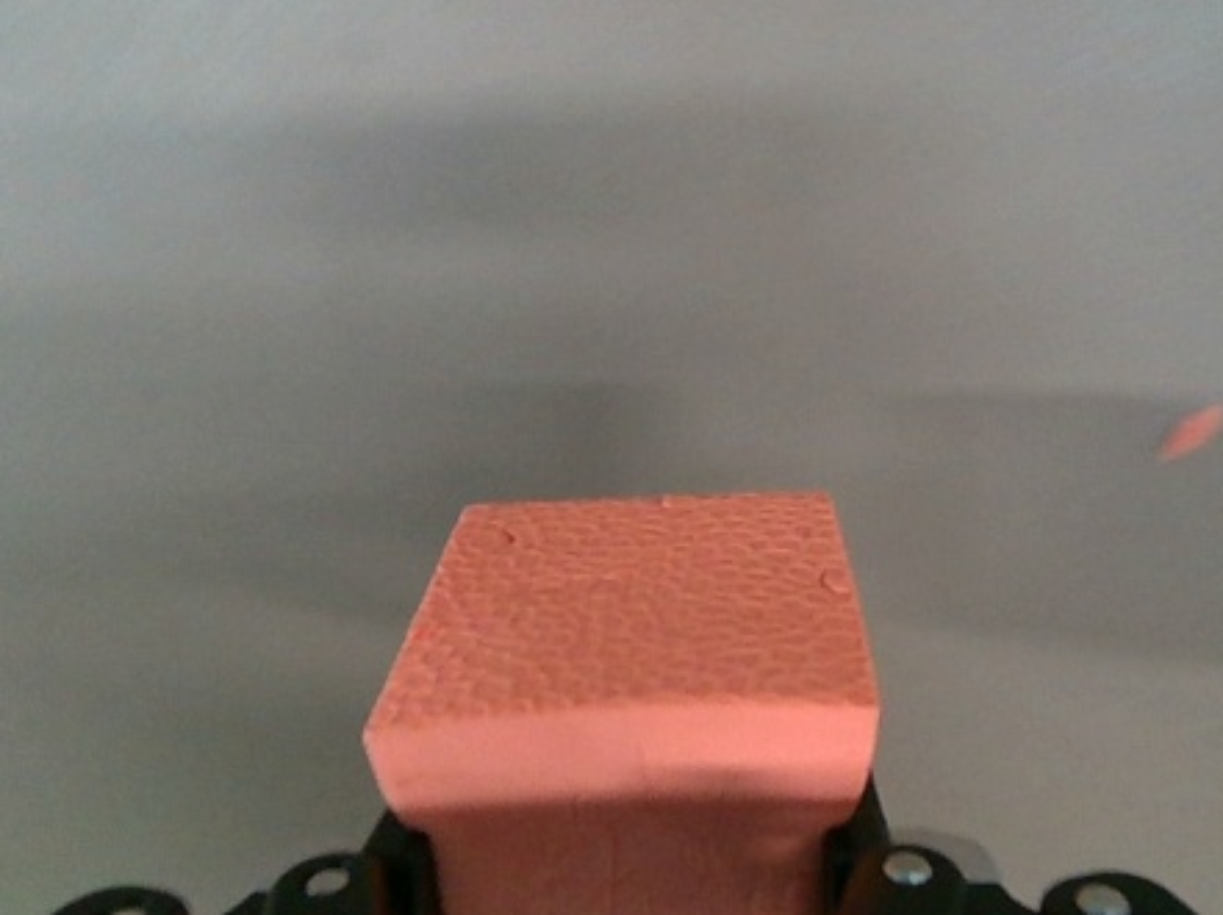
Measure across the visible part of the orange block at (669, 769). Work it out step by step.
Actual size ~ 5.6 cm
Opposite edges: (375, 769), (869, 769)
Size in the image = 869 - 375 = 494 px
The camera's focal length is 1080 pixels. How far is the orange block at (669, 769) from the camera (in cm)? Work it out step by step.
Distance = focal length * actual size / size in the image = 1080 * 5.6 / 494 = 12.2 cm
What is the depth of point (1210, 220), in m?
0.244
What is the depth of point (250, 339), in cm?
30.7
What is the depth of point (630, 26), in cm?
25.8
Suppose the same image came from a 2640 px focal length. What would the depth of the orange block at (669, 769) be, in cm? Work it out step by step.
Distance = focal length * actual size / size in the image = 2640 * 5.6 / 494 = 29.9 cm
